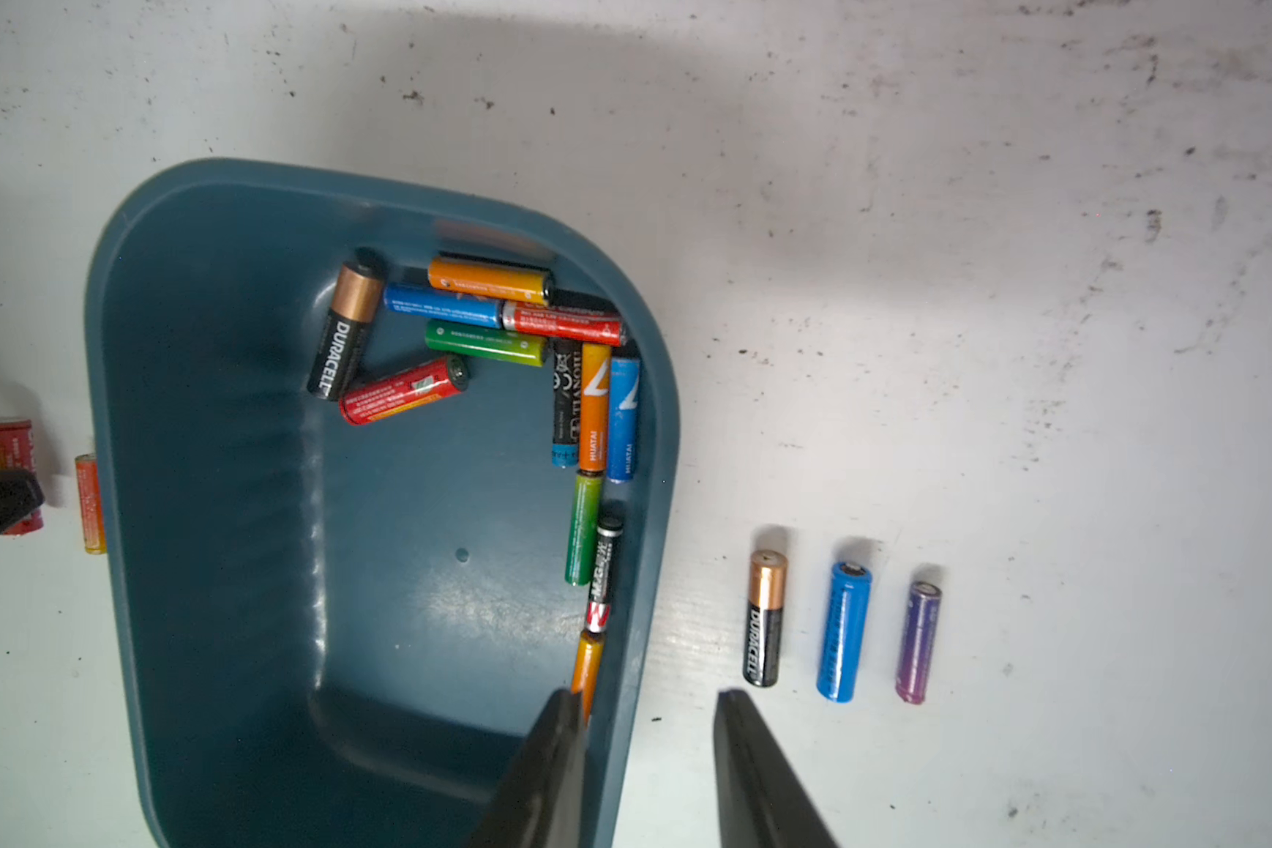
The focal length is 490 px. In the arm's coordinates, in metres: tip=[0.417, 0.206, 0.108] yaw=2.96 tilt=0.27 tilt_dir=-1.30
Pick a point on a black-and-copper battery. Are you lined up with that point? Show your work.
Black-and-copper battery: at (765, 616)
Spot straight below the gripper: (654, 614)
Offset right in the image ≈ 0.037 m
Offset up in the image ≈ -0.029 m
Image right, in the arm's axes = (cos(yaw), sin(yaw)) = (cos(2.96), sin(2.96)) = (-0.984, 0.181)
Image up, in the arm's axes = (-sin(yaw), cos(yaw)) = (-0.181, -0.984)
Move = offset right × image right + offset up × image up = 0.037 × (-0.984, 0.181) + (-0.029) × (-0.181, -0.984) = (-0.031, 0.035) m
New position = tip + move = (0.417, 0.206) + (-0.031, 0.035) = (0.386, 0.241) m
Distance to move = √((-0.031)² + 0.035²) = 0.047 m
Lined up (within 0.02 m)? 0.047 ≥ 0.02, so no
